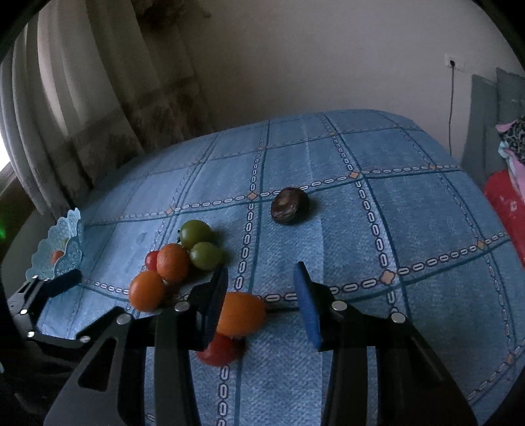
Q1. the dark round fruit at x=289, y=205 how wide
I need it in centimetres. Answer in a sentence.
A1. The breadth of the dark round fruit at x=289, y=205 is about 3.9 centimetres.

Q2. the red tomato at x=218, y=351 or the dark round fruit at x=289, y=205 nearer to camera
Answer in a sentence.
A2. Between the dark round fruit at x=289, y=205 and the red tomato at x=218, y=351, the nearer to the camera turns out to be the red tomato.

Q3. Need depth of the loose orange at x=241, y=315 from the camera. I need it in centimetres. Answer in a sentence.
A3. The camera sees the loose orange at x=241, y=315 at a depth of 12.2 centimetres.

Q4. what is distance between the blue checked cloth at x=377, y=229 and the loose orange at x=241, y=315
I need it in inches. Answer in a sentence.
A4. The distance separating the blue checked cloth at x=377, y=229 and the loose orange at x=241, y=315 is roughly 5.5 inches.

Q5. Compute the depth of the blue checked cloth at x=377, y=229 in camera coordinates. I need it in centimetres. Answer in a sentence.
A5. The depth of the blue checked cloth at x=377, y=229 is 16.4 centimetres.

